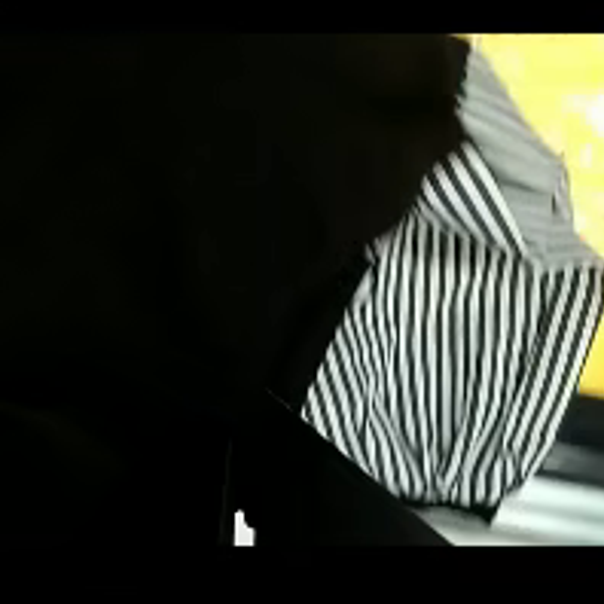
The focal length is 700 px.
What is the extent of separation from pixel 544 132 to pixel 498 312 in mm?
105

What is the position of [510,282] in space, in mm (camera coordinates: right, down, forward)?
(123, -11, 426)

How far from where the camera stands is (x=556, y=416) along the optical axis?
446mm

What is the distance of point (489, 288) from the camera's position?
1.400ft

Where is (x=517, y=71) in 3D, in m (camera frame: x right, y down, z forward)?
(0.117, -0.126, 0.400)

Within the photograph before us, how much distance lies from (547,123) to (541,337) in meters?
0.12

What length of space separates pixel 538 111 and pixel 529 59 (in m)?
0.03

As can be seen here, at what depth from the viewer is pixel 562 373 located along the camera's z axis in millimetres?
439

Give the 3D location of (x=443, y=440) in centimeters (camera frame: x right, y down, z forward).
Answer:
(9.1, 9.0, 45.8)

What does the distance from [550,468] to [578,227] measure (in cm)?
15.2

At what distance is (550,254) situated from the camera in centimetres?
42.0

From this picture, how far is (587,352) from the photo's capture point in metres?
0.43

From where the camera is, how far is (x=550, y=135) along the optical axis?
1.334 feet

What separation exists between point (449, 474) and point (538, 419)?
0.07 metres

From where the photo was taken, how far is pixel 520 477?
17.97 inches

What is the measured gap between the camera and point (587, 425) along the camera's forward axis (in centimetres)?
44.5

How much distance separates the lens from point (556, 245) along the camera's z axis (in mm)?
418

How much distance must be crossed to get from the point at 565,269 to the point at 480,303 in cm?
5.1
